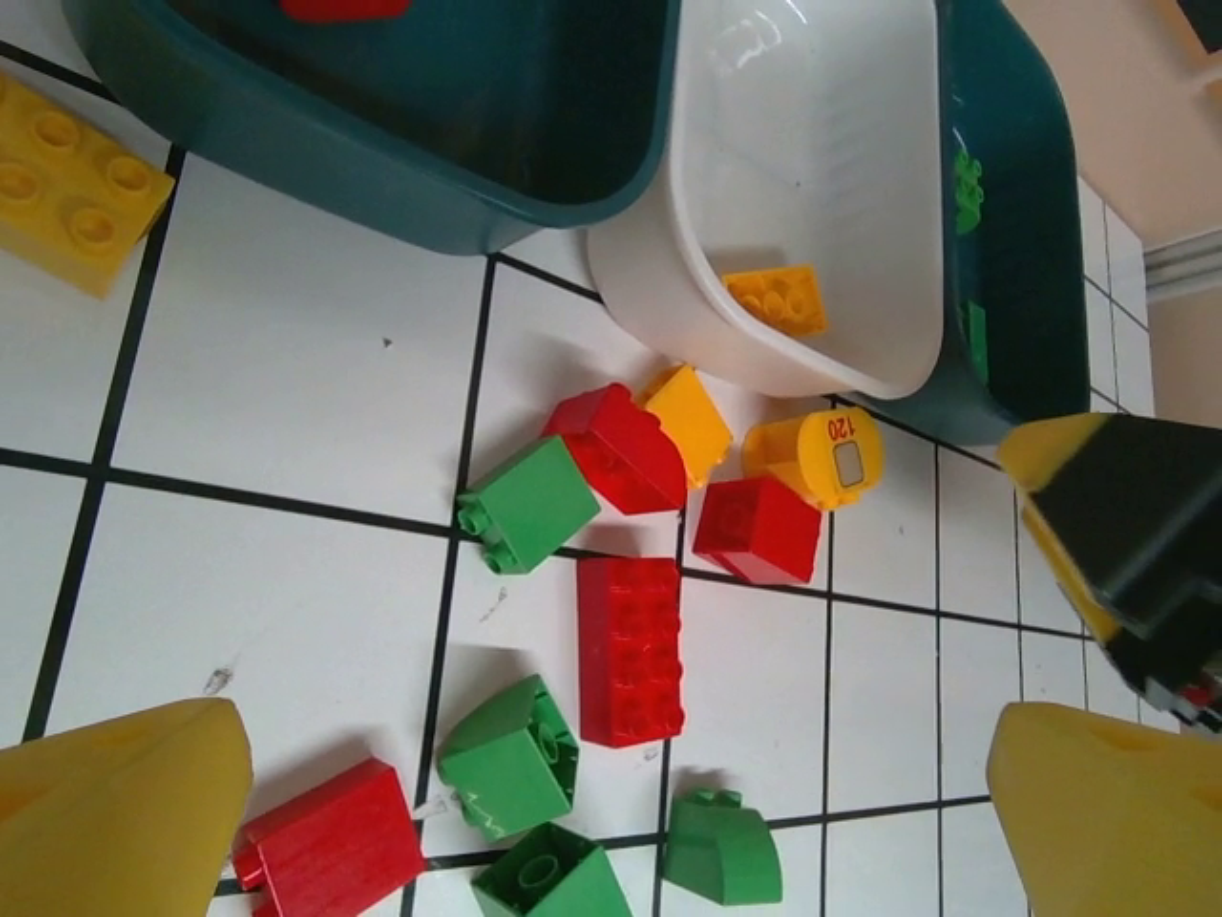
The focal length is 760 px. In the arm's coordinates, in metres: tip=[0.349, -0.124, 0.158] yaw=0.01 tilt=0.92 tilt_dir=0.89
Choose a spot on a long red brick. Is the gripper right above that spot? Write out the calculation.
Long red brick: at (629, 646)
Spot straight below the gripper: (269, 670)
Gap right in the picture ≈ 0.112 m
Gap up in the picture ≈ 0.005 m
Picture right, in the arm's axes = (cos(yaw), sin(yaw)) = (cos(0.01), sin(0.01)) = (1.000, 0.010)
Picture up, in the arm's axes = (-sin(yaw), cos(yaw)) = (-0.010, 1.000)
Move = gap right * picture right + gap up * picture up = 0.112 * (1.000, 0.010) + 0.005 * (-0.010, 1.000) = (0.112, 0.006) m
Goal = tip + move = (0.349, -0.124) + (0.112, 0.006) = (0.461, -0.118) m
Length of the move = sqrt(0.112^2 + 0.006^2) = 0.112 m
Lined up (within 0.02 m)? 0.112 >= 0.02, so no
